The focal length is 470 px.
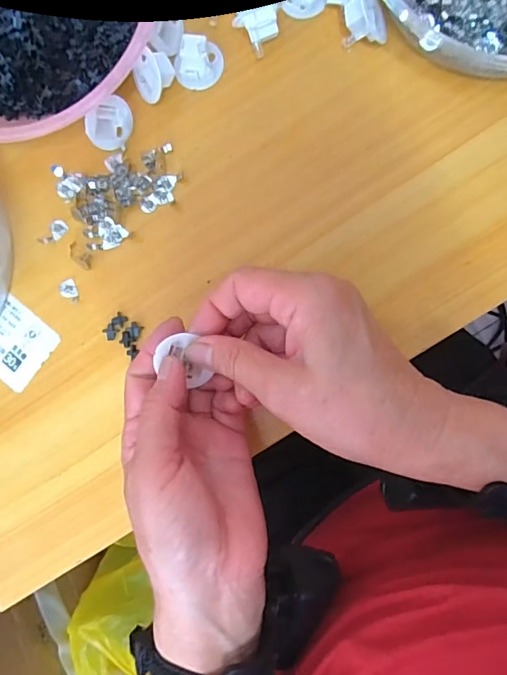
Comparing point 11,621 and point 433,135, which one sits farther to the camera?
point 11,621

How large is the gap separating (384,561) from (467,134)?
267 mm

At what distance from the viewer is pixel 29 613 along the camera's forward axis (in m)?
0.555

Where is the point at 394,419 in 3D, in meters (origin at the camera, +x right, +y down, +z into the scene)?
(0.058, 0.034, 0.191)

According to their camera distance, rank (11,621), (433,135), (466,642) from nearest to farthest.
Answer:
(466,642) < (433,135) < (11,621)

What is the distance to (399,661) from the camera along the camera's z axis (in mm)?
217

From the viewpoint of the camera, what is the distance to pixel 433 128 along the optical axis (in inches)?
11.59

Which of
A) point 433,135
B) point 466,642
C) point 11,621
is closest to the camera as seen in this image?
point 466,642

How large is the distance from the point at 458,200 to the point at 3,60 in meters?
0.310

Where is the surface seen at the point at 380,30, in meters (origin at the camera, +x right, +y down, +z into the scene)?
(0.079, -0.191, 0.289)

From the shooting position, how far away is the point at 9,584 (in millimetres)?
317

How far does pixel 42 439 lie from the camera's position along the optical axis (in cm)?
31.8

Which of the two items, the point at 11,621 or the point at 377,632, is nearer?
the point at 377,632

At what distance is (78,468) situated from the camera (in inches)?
12.45

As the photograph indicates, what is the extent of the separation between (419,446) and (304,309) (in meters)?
0.074

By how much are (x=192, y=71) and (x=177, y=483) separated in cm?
25.7

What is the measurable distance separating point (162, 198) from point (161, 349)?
0.121 metres

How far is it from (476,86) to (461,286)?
12.6 cm

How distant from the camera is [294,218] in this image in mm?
302

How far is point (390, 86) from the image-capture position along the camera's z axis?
29.6 centimetres

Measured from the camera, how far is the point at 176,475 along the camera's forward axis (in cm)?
21.9

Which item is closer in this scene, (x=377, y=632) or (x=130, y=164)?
(x=377, y=632)

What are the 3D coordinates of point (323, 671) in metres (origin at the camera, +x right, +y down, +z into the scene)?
(0.036, 0.170, 0.237)
